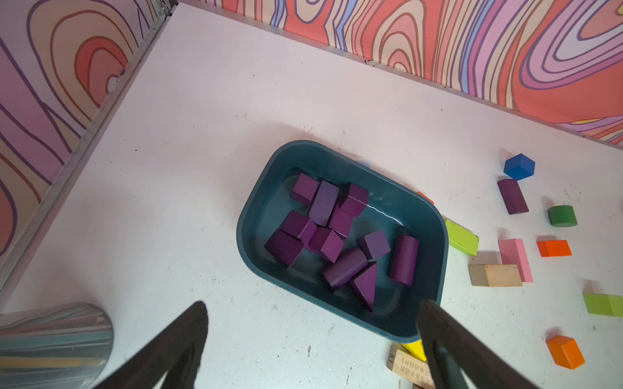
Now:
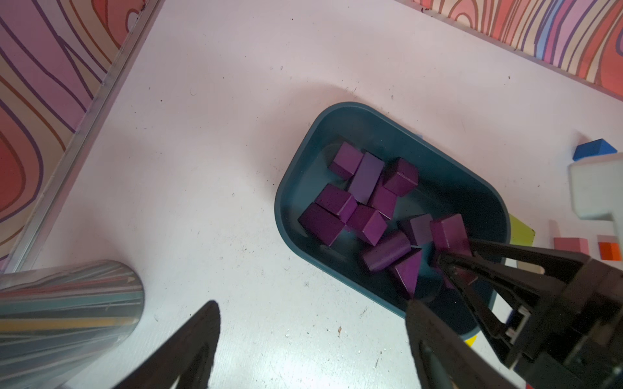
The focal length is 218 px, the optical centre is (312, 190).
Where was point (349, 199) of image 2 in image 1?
[308, 223]
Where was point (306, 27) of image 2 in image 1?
[266, 81]
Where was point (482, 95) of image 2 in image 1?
[421, 125]
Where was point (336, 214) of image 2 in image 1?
[298, 237]
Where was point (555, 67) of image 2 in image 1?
[479, 99]
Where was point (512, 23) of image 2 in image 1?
[438, 68]
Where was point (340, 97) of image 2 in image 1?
[296, 136]
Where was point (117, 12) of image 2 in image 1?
[98, 78]
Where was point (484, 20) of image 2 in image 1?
[416, 66]
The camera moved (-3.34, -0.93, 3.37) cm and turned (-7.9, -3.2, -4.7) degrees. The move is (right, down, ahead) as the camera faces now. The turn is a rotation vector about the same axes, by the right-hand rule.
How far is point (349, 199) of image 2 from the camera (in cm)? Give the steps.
In image 1: (308, 223)
Lens distortion: small
Without the rotation = (308, 223) rotated by (7.9, 3.2, 4.7) degrees = (319, 193)
Shift in x = 319 - 349 = -30 px
Pixels from centre = 319 - 312 = 7 px
Depth = (focal length * move right - pixels from centre * move ahead) / shift = (218 * (-3.34) - 7 * 3.37) / (-30) = (-728.12 - 23.59) / (-30) = -751.71 / (-30) = 25.1 cm
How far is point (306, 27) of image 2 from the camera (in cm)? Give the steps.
In image 1: (266, 81)
Lens distortion: small, but non-square pixels can throw off triangulation
Estimated depth: about 31.8 cm
